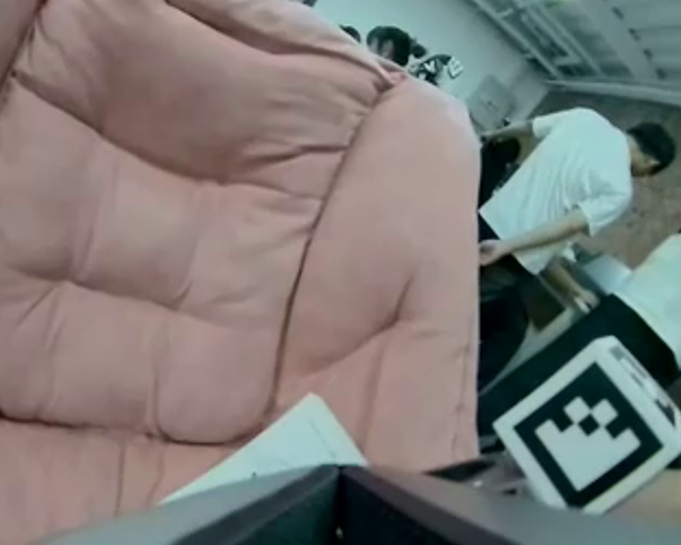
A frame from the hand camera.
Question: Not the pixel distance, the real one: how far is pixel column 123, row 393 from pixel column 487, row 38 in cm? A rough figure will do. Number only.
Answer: 473

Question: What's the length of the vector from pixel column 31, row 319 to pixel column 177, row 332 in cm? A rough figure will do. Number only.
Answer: 14

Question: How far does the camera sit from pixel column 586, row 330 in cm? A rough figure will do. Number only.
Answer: 87

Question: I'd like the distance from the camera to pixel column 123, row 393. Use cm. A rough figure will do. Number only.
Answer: 27

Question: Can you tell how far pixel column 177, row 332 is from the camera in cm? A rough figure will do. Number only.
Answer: 31

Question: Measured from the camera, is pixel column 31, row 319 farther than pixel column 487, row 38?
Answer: No

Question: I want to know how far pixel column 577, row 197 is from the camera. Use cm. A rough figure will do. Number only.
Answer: 95

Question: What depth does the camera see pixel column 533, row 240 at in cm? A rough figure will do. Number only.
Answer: 102

